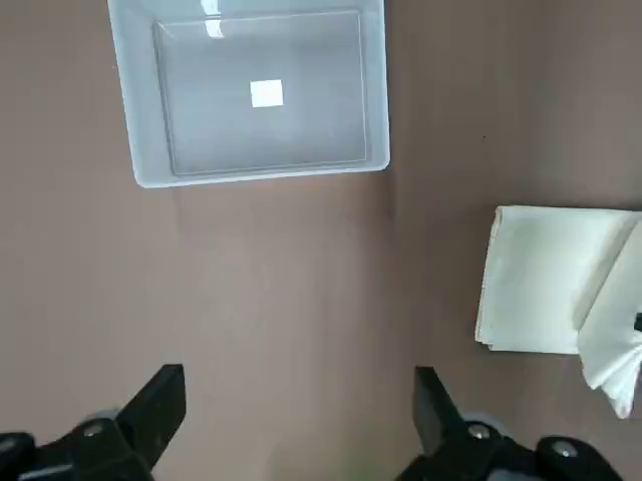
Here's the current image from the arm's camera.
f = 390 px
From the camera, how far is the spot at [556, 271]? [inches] 24
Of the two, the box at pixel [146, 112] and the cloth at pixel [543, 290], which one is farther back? cloth
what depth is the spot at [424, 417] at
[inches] 5
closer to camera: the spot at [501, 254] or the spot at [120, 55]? spot at [120, 55]
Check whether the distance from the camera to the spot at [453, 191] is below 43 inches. Yep
